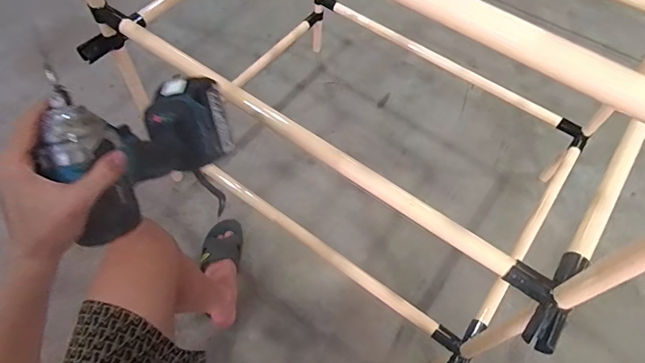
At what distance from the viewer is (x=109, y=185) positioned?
393 mm

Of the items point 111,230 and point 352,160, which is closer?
point 111,230

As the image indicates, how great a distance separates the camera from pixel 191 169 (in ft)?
1.87

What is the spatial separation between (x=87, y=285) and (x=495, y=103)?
1.24 meters

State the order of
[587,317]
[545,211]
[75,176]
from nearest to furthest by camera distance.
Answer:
[75,176] < [545,211] < [587,317]

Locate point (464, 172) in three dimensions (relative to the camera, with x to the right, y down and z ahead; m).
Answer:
(0.421, -0.026, 1.301)

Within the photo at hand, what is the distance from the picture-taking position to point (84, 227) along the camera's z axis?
0.39 metres

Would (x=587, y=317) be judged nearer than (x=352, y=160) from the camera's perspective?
No

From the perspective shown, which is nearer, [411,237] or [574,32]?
[411,237]

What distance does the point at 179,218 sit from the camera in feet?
3.87

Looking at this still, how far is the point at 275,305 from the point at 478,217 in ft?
1.96

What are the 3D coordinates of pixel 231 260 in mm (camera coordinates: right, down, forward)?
(-222, 192, 1074)

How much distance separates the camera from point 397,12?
1683 millimetres

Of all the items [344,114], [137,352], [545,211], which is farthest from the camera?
[344,114]

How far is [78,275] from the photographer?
0.59 m

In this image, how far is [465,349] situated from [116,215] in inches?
26.44

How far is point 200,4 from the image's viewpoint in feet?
4.82

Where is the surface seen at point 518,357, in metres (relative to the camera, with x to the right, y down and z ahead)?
(0.465, 0.417, 1.045)

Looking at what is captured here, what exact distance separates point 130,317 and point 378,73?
3.848 feet

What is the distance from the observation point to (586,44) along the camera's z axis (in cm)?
145.3

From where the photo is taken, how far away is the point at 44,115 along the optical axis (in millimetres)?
389

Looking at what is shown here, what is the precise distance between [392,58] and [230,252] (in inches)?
34.09

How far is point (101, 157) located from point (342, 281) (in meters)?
0.81
